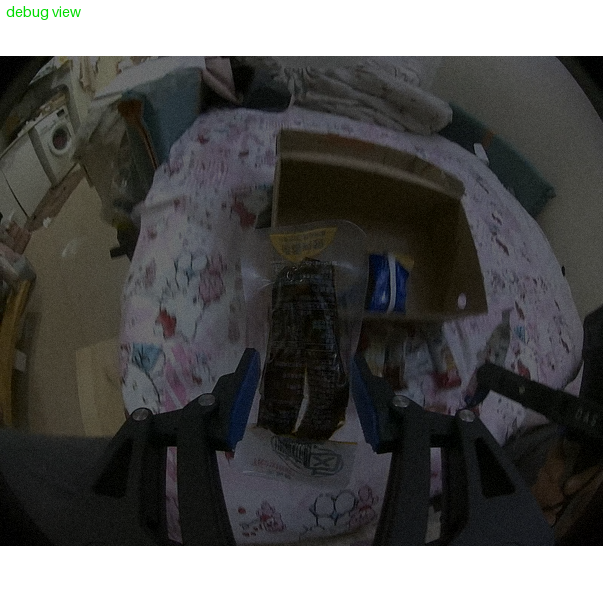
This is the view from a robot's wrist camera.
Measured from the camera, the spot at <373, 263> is 31 centimetres away.
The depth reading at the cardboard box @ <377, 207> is 32 centimetres.
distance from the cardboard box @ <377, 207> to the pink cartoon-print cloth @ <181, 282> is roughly 31 centimetres
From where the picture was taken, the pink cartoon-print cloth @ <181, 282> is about 29 centimetres away.
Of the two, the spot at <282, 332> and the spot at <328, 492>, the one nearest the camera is the spot at <282, 332>.
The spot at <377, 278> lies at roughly 29 centimetres from the camera.
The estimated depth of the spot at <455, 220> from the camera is 29 centimetres.
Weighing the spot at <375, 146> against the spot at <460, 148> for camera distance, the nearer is the spot at <375, 146>.
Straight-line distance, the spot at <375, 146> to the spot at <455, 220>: 22 centimetres.
